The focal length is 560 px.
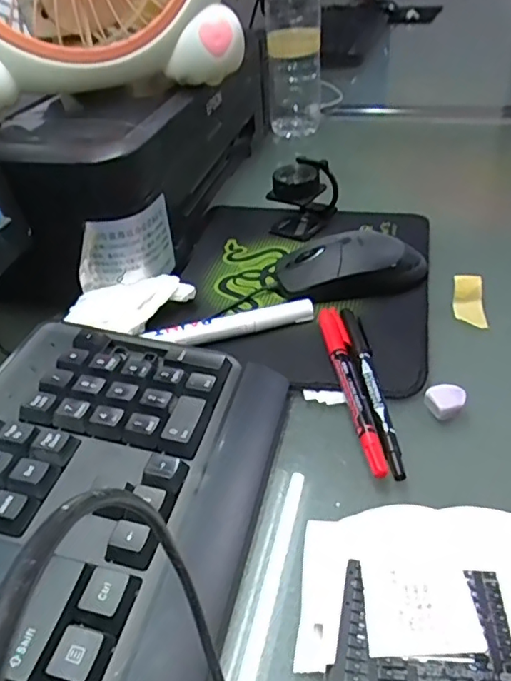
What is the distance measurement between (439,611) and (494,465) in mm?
114

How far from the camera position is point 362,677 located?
0.198m

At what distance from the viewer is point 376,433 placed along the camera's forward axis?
0.985 feet

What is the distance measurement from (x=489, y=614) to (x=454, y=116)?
737mm

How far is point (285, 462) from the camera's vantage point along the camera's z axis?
0.998 ft

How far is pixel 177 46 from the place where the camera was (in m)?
0.428

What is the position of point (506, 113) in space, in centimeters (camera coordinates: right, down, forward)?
(36.3, -32.8, 82.2)

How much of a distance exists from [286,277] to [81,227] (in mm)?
149

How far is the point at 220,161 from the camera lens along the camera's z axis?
59.7 centimetres

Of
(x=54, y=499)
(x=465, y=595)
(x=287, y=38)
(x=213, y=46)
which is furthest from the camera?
(x=287, y=38)

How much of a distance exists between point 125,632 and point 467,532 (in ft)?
0.477

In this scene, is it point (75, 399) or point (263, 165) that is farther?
point (263, 165)

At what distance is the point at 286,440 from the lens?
1.044 ft

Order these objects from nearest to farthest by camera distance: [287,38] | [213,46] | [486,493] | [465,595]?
[465,595]
[486,493]
[213,46]
[287,38]

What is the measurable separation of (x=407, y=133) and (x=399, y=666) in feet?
2.441

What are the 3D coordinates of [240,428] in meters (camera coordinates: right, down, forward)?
(-0.008, 0.048, 0.304)

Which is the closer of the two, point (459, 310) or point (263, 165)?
point (459, 310)

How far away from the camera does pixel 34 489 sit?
0.255 m

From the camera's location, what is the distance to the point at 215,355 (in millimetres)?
331

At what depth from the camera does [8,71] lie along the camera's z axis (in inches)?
14.85

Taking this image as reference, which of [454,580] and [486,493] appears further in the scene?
[486,493]

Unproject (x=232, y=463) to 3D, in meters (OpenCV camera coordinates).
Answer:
(-0.012, 0.063, 0.286)

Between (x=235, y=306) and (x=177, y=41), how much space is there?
0.202 metres
